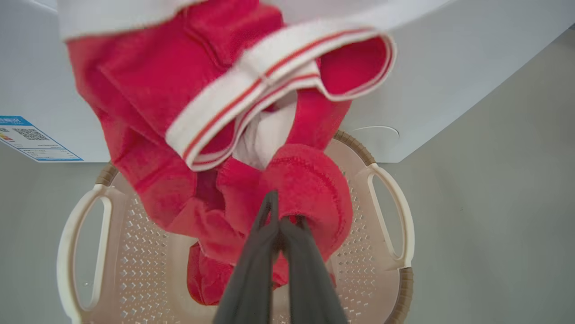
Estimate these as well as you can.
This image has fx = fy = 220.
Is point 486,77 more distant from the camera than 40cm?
Nope
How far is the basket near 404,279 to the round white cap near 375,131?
19.0cm
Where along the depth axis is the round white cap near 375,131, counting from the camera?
31.7cm
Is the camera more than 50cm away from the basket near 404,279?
Nope
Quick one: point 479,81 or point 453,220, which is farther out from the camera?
Point 453,220
